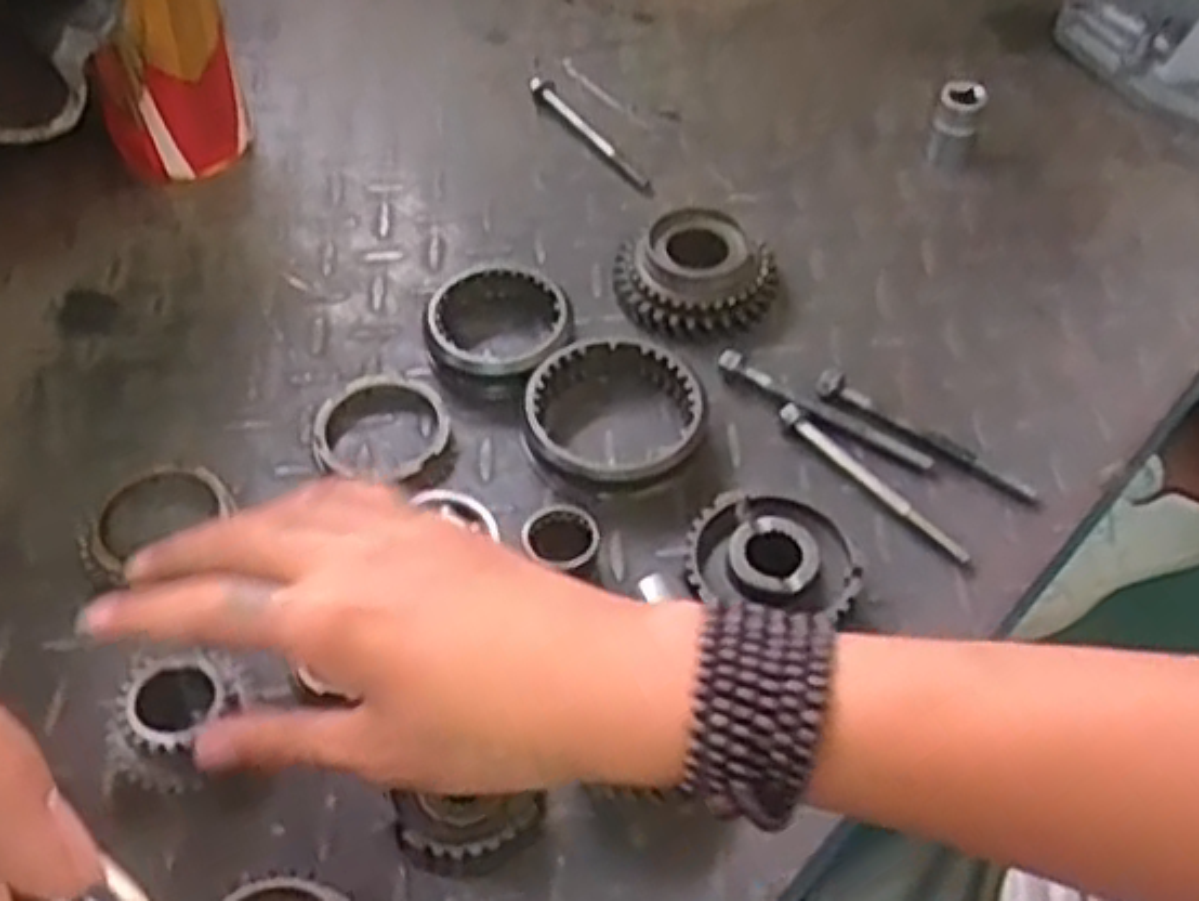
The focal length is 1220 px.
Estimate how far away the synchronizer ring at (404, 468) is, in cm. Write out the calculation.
Edge pixels: (311, 430), (452, 430)
True size ≈ 6.4 cm
Apparent size = 452 − 311 = 141 px
Depth = focal length × true size / apparent size = 1220 × 6.4 / 141 = 55.4 cm
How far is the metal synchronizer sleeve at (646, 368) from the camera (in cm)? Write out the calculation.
Edge pixels: (523, 412), (709, 412)
True size ≈ 8.3 cm
Apparent size = 709 − 523 = 186 px
Depth = focal length × true size / apparent size = 1220 × 8.3 / 186 = 54.4 cm
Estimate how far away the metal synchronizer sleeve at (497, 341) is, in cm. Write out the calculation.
Edge pixels: (422, 327), (573, 327)
True size ≈ 7.2 cm
Apparent size = 573 − 422 = 151 px
Depth = focal length × true size / apparent size = 1220 × 7.2 / 151 = 58.2 cm
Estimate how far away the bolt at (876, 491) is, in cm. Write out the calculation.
Edge pixels: (780, 408), (969, 568)
True size ≈ 10.5 cm
Apparent size = √((969 − 780)² + (568 − 408)²) = 248 px
Depth = focal length × true size / apparent size = 1220 × 10.5 / 248 = 51.7 cm
